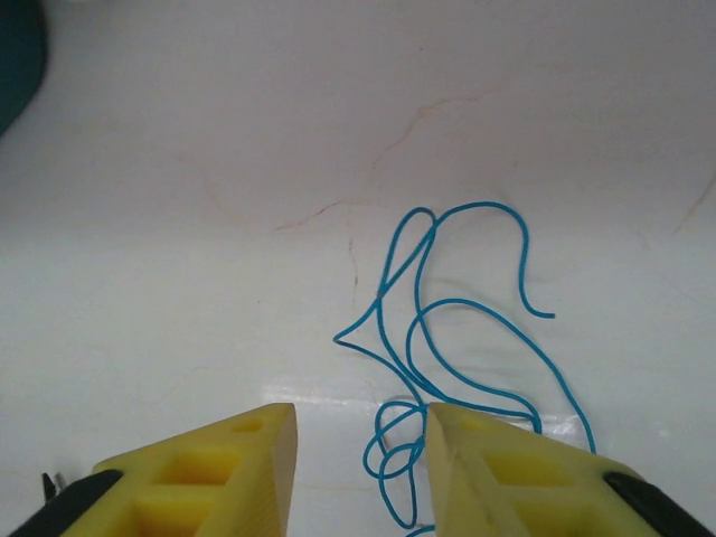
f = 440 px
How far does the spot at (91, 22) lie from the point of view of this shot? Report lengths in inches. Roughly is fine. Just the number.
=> 9
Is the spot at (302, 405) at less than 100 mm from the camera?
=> No.
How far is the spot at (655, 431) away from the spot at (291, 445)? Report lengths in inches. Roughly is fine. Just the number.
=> 6
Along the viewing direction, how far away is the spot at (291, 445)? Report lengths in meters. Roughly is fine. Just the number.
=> 0.09
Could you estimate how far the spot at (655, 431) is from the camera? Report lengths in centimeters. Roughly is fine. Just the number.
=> 17
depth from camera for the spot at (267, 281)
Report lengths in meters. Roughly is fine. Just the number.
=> 0.21
